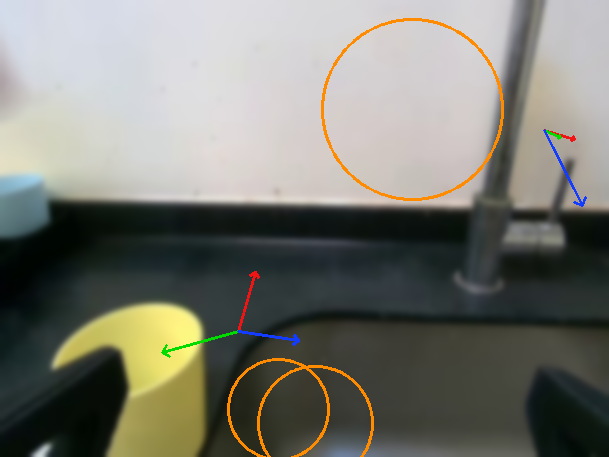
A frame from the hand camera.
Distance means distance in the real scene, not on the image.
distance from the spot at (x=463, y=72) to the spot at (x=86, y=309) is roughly 45 cm
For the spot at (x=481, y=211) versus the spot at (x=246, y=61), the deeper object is the spot at (x=246, y=61).
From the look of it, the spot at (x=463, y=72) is 44 cm from the camera.
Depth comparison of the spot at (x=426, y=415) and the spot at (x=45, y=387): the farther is the spot at (x=426, y=415).
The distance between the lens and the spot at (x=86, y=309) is 40 cm.
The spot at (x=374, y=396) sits 39 cm from the camera.
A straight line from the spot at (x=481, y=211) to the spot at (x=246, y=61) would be 29 cm long.
